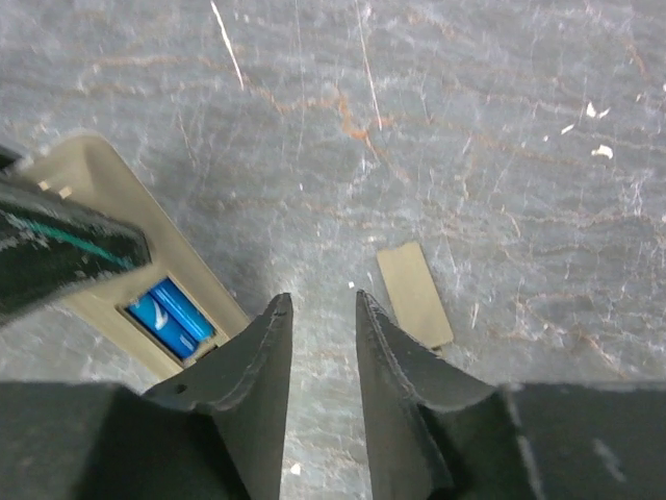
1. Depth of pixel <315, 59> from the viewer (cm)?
Pixel <315, 59> sits about 27.3 centimeters away.
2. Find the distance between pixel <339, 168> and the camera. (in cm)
It's 25.6 centimeters away.
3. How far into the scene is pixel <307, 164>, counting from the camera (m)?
The camera is 0.258 meters from pixel <307, 164>.
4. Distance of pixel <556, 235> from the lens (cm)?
23.6 centimeters.
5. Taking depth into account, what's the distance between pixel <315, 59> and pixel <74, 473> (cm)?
It's about 27.6 centimeters.
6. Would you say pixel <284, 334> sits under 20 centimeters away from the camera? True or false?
True
